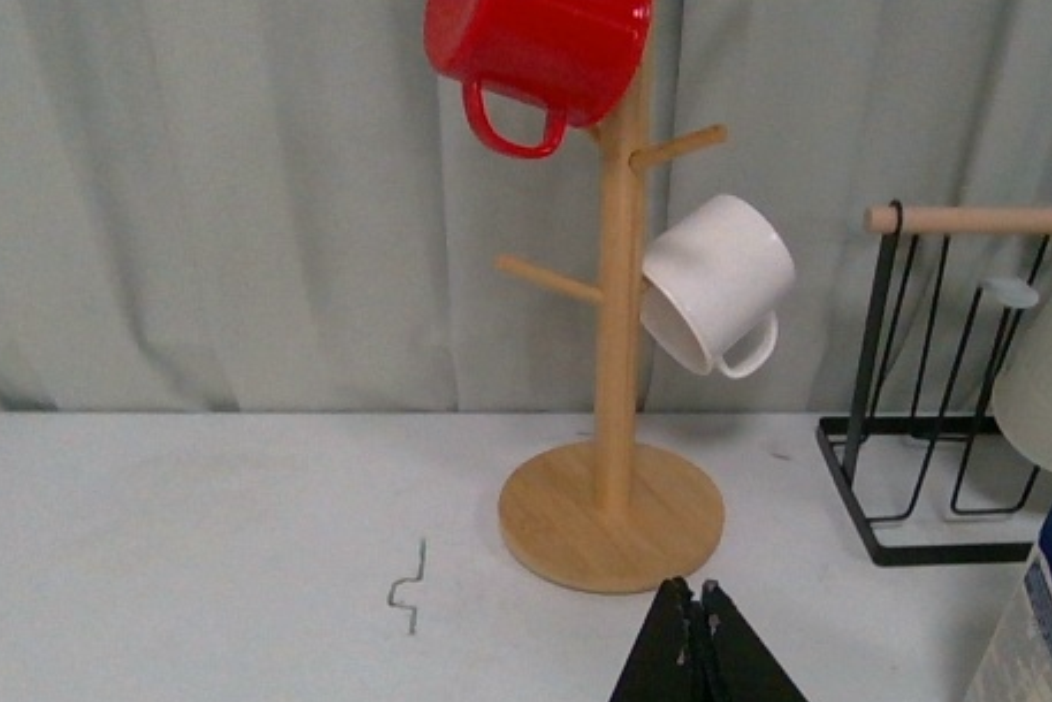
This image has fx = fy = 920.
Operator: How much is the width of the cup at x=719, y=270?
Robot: around 0.083 m
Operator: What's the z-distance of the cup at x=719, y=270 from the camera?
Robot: around 0.442 m
